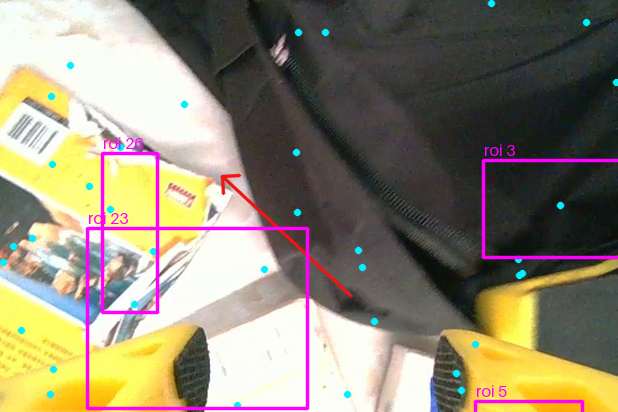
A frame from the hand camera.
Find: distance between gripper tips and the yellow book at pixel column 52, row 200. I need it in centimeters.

around 26.0 cm

